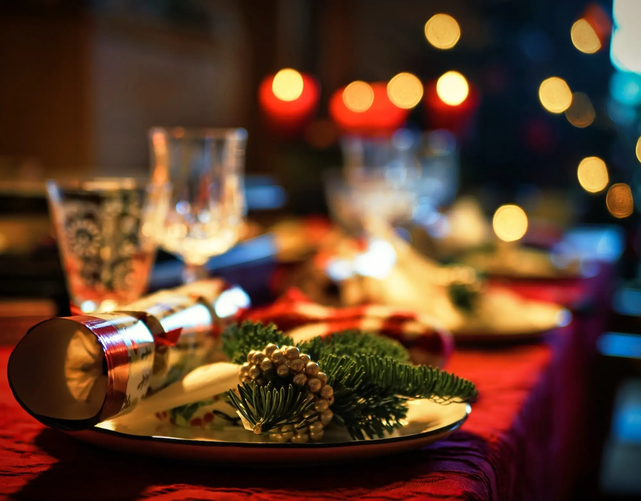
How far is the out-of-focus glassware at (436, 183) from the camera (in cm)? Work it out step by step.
Opposite edges: (442, 129), (434, 222)
Physical size: about 26.5 cm
Size in the image = sqrt((442 - 434)^2 + (222 - 129)^2) = 93 px
Focal length: about 720 px
Distance = focal length * physical size / size in the image = 720 * 26.5 / 93 = 205.2 cm
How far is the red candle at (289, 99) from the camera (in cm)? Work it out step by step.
Opposite edges: (288, 68), (288, 131)
Physical size: about 21.5 cm
Size in the image = 131 - 68 = 63 px
Distance = focal length * physical size / size in the image = 720 * 21.5 / 63 = 245.7 cm
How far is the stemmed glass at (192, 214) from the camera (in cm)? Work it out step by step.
Opposite edges: (196, 128), (196, 280)
Physical size: about 18.8 cm
Size in the image = 280 - 128 = 152 px
Distance = focal length * physical size / size in the image = 720 * 18.8 / 152 = 89.1 cm
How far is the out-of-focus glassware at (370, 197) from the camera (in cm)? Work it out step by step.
Opposite edges: (327, 201), (414, 201)
Physical size: about 19.6 cm
Size in the image = 414 - 327 = 87 px
Distance = focal length * physical size / size in the image = 720 * 19.6 / 87 = 162.2 cm
